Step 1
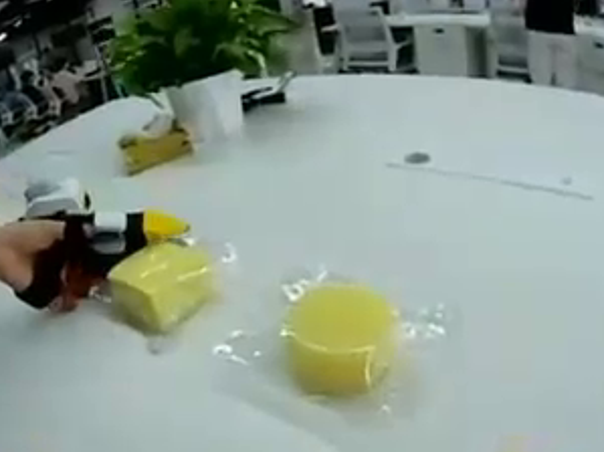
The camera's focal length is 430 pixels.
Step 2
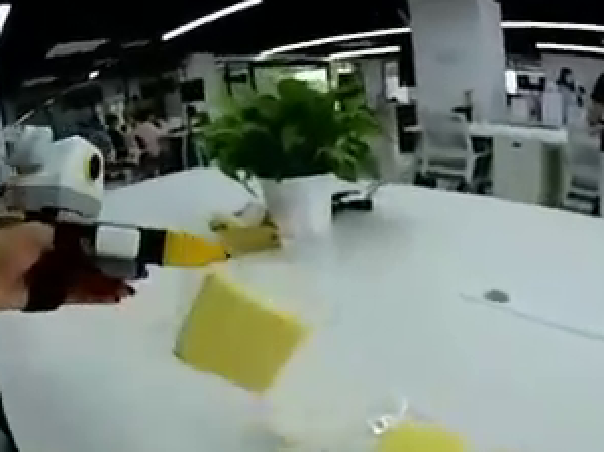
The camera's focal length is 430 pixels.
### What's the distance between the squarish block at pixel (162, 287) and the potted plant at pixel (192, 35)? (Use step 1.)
0.534 m

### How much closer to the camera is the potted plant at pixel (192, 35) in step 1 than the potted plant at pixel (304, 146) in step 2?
0.112 m

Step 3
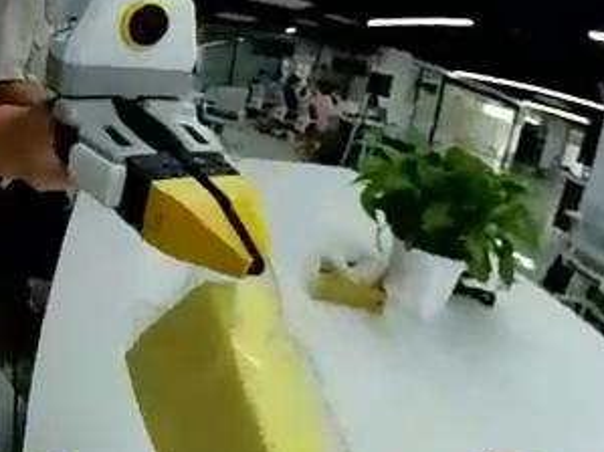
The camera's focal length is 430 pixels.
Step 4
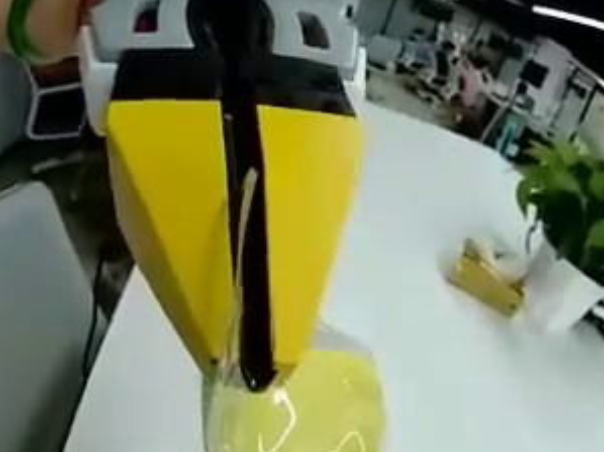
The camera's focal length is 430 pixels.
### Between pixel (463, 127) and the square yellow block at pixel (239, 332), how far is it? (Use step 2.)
3.403 m

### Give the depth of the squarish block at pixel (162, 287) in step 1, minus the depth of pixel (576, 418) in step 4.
-0.127 m

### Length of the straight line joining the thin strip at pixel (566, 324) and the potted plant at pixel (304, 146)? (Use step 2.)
0.550 m

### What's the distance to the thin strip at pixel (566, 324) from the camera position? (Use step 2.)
0.478 m

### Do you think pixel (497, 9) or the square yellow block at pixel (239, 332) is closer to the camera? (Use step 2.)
The square yellow block at pixel (239, 332)

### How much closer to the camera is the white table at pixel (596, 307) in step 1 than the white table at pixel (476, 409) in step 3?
0.252 m

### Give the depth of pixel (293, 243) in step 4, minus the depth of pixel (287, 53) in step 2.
-5.474 m

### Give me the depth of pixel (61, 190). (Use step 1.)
0.418 m

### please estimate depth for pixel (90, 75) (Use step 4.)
0.081 m

